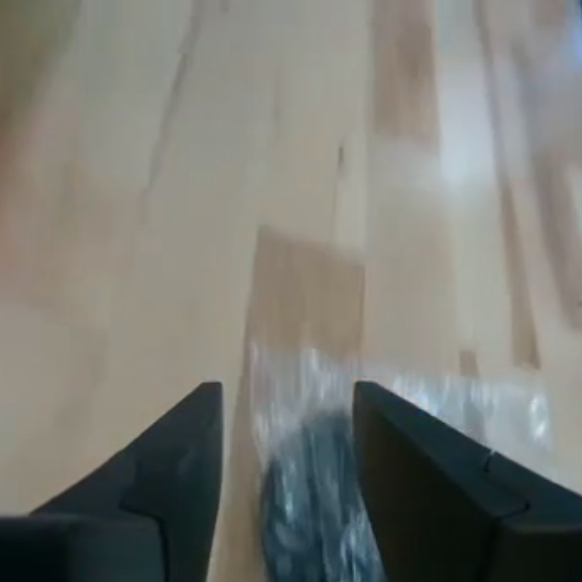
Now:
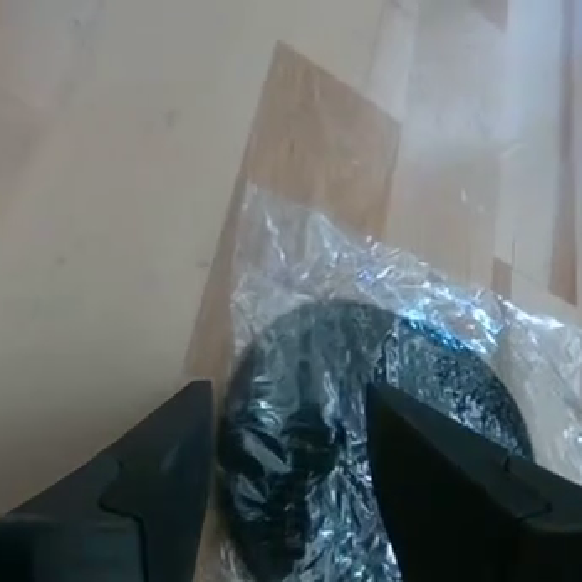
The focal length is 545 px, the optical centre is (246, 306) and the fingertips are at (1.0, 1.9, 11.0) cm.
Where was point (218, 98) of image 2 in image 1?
[223, 287]
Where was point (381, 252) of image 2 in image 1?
[362, 367]
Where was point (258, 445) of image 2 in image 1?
[287, 533]
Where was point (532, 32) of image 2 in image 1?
[465, 150]
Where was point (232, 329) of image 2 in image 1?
[257, 454]
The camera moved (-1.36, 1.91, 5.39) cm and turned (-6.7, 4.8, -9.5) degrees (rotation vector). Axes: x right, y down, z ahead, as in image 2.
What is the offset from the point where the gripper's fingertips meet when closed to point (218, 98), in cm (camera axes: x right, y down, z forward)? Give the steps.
Same point in image 1: (223, 287)
Lens distortion: small
Corrected for the turn = (223, 287) rotated by (6.7, -4.8, 9.5) degrees = (185, 215)
Disparity in y = 215 - 98 = 117 px
Pixels from centre = 215 - 306 = -91 px
Depth = (focal length * move down - pixels from centre * move ahead) / disparity = (545 * 1.91 - (-91) * 5.39) / 117 = (1040.95 - (-490.49)) / 117 = 1531.44 / 117 = 13.1 cm
Right of the camera = (x - centre x) * depth / focal length = (218 - 246) * 13.1 / 545 = -0.7 cm
Down from the camera = (y - centre y) * depth / focal length = (98 - 306) * 13.1 / 545 = -5.0 cm
From the fingertips = (right, down, depth) - fingertips = (-0.7, -5.0, 13.1) - (1.0, 1.9, 11.0) = (-1.7, -6.9, 2.1) cm
Would closing now pinch that exact spot? no
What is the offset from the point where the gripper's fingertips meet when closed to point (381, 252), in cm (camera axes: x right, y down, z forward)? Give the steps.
Same point in image 1: (362, 367)
Lens distortion: small
Corrected for the turn = (362, 367) rotated by (6.7, -4.8, 9.5) degrees = (308, 317)
Disparity in x = 308 - 381 = -73 px
Pixels from centre = 308 - 246 = 62 px
Depth = (focal length * move right - pixels from centre * move ahead) / disparity = (545 * (-1.36) - 62 * 5.39) / (-73) = (-741.2 - 334.18) / (-73) = -1075.38 / (-73) = 14.7 cm
Right of the camera = (x - centre x) * depth / focal length = (381 - 246) * 14.7 / 545 = 3.6 cm
Down from the camera = (y - centre y) * depth / focal length = (252 - 306) * 14.7 / 545 = -1.5 cm
From the fingertips = (right, down, depth) - fingertips = (3.6, -1.5, 14.7) - (1.0, 1.9, 11.0) = (2.6, -3.4, 3.7) cm
Would closing now pinch that exact spot? no
